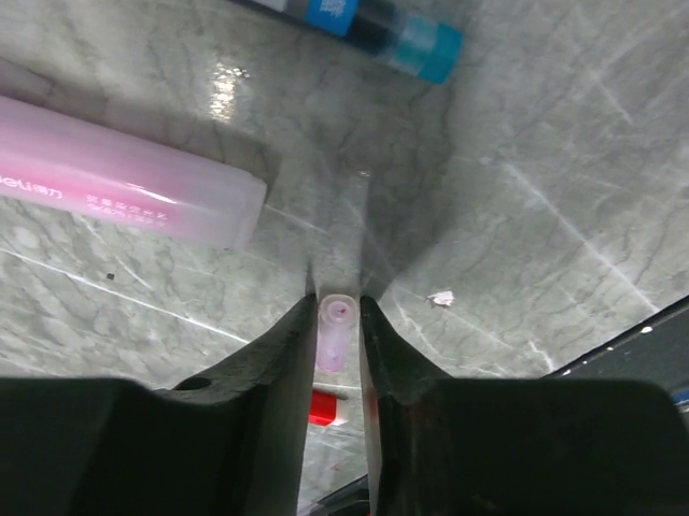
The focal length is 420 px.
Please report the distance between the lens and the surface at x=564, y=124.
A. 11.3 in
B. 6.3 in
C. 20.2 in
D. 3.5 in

D

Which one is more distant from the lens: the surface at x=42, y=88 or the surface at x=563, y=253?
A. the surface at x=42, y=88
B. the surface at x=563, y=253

B

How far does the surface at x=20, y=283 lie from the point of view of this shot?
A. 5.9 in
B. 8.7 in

A

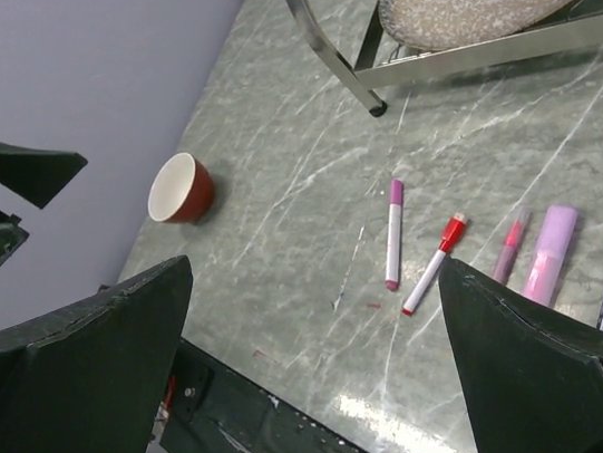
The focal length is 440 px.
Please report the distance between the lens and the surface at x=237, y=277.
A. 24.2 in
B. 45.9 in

A

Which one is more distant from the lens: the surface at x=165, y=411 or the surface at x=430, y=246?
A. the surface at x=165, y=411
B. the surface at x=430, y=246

A

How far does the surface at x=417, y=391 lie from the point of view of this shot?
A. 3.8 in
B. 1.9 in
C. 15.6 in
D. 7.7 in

C

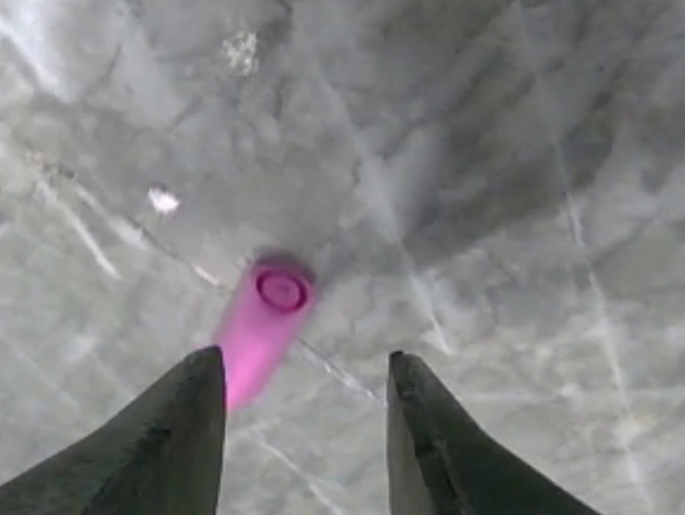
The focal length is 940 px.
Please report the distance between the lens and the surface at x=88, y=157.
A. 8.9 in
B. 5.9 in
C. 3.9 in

B

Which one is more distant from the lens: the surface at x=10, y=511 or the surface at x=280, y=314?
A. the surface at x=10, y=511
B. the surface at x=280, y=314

B

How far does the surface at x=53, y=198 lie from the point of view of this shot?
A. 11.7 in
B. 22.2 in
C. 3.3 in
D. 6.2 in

D

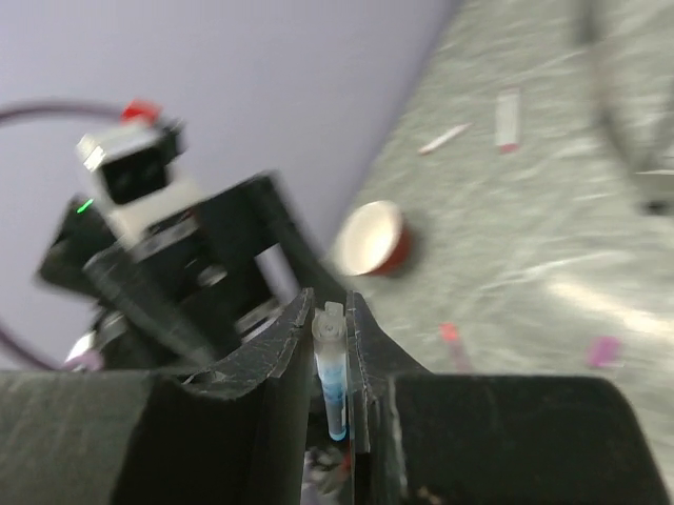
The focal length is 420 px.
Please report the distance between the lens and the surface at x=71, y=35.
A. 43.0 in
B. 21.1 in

B

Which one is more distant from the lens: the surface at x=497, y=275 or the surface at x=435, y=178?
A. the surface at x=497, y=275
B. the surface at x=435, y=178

B

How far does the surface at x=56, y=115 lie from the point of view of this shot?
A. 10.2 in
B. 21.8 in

B

